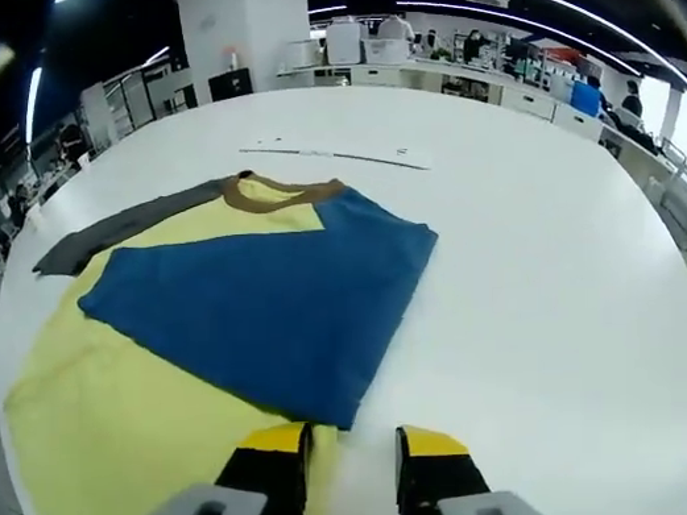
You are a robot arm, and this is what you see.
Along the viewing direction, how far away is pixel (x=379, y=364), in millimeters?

Looks like 134 mm.

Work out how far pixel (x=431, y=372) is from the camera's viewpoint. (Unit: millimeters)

Its depth is about 133 mm.

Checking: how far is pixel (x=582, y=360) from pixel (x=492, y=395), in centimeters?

Straight line: 7.7 cm.

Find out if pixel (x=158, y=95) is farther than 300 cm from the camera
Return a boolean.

True

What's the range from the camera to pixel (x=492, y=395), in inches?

It's roughly 4.7 in from the lens.

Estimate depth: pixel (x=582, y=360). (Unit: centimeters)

I'd estimate 12.2 cm.

